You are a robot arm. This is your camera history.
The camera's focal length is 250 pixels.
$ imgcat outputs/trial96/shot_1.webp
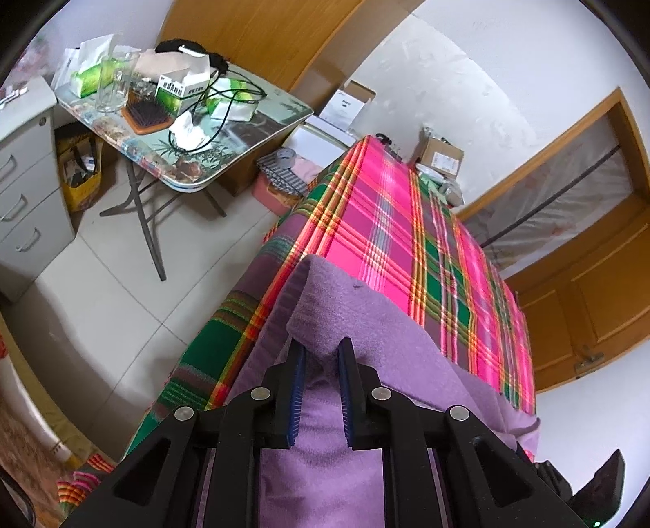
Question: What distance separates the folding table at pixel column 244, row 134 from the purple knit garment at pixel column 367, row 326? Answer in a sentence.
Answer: That's roughly 49.9 centimeters.

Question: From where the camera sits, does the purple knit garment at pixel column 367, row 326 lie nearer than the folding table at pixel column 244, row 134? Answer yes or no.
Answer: Yes.

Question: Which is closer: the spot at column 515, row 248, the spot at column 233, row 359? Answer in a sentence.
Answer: I'd say the spot at column 233, row 359.

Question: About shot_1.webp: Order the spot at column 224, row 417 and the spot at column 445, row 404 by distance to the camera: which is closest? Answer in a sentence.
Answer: The spot at column 224, row 417 is the nearer one.

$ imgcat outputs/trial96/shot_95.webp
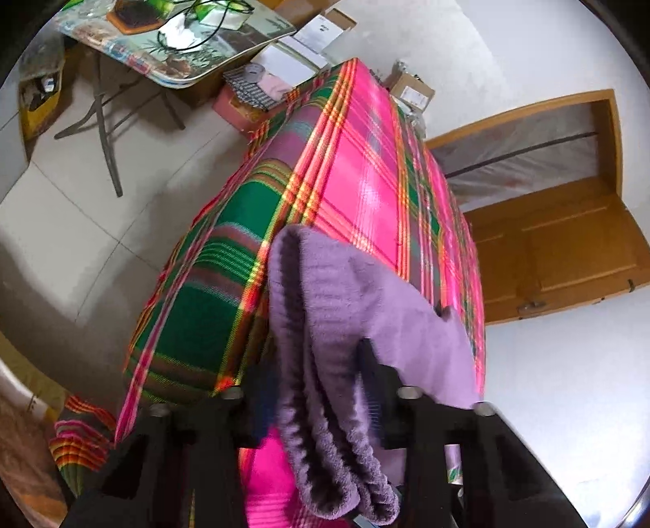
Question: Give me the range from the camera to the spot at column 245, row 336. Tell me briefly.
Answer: Looks like 11.9 centimeters.

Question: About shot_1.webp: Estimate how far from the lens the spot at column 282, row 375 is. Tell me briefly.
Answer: Approximately 8.3 centimeters.

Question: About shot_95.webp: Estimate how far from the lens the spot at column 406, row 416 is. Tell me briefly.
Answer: Somewhere near 6.7 centimeters.

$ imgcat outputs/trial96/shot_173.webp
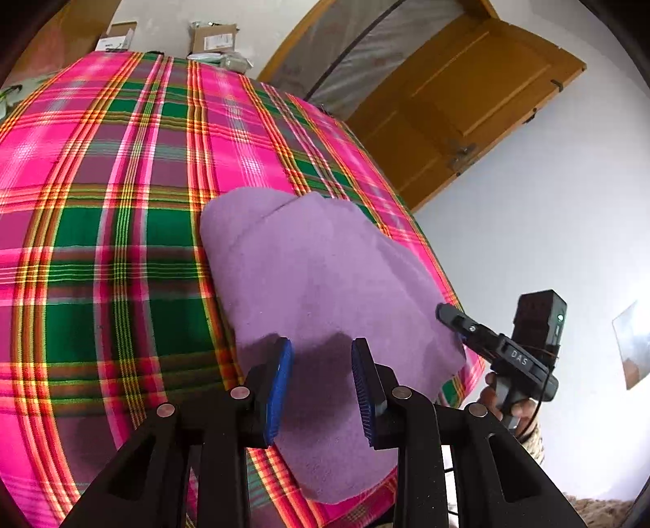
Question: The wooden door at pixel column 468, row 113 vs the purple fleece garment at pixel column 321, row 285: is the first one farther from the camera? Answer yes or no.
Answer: Yes.

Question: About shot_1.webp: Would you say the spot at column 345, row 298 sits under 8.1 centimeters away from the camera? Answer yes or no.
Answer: No.

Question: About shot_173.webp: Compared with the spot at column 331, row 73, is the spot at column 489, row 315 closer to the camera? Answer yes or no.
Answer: Yes.

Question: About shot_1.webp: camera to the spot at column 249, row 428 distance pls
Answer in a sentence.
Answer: That's 5.8 centimeters.

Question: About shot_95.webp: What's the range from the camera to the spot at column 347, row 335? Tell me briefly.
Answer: Looks like 12.5 centimeters.

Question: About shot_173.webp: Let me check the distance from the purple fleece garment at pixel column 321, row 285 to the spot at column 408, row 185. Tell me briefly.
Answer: Somewhere around 126.2 centimeters.

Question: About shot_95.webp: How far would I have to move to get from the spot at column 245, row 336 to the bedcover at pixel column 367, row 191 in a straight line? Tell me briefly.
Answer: Estimated: 19.1 centimeters.

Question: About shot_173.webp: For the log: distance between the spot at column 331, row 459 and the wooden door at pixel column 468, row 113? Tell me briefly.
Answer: 146.6 centimeters

